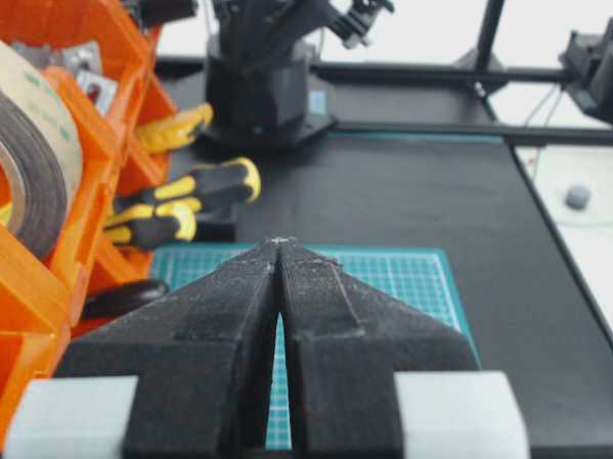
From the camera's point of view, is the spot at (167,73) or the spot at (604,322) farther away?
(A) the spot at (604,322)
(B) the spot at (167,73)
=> (B)
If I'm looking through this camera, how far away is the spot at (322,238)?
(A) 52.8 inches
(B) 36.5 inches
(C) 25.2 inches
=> (C)
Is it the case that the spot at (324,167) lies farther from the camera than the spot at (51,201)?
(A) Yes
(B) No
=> (A)
